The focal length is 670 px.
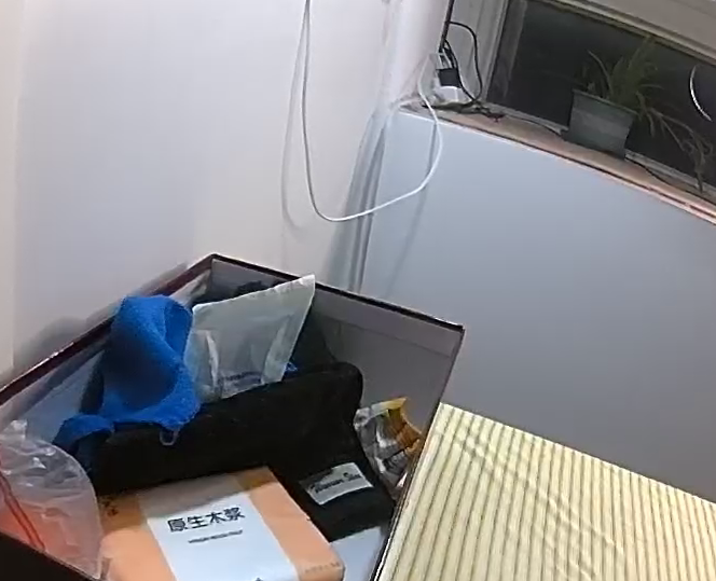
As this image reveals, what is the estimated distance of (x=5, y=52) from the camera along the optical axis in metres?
0.223

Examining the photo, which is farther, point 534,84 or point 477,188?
point 534,84

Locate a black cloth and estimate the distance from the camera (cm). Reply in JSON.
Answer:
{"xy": [236, 422], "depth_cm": 30.8}

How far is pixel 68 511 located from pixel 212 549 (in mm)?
68

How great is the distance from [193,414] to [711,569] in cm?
37.7

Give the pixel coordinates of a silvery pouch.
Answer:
(248, 334)

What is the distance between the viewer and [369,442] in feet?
1.214

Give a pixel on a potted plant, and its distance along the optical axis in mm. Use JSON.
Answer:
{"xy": [604, 112], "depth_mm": 1302}

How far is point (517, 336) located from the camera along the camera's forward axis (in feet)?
2.775

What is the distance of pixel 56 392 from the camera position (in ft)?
0.959

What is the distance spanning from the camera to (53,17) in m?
0.250

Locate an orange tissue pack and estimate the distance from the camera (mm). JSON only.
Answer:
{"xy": [228, 562], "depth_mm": 259}

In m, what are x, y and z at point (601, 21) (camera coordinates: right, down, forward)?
(0.552, -0.626, 1.348)

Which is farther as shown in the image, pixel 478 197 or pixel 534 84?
pixel 534 84

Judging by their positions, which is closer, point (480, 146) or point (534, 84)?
point (480, 146)

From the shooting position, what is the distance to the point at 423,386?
439 mm

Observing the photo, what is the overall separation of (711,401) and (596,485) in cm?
42.4

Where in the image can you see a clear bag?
(38,492)

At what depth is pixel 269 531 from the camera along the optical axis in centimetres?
28.2

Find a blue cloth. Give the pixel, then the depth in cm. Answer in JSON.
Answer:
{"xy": [140, 357], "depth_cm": 29.4}

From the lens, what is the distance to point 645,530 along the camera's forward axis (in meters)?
0.428

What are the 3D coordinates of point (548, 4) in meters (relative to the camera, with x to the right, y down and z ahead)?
(0.439, -0.662, 1.374)

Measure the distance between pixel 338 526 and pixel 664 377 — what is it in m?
0.623
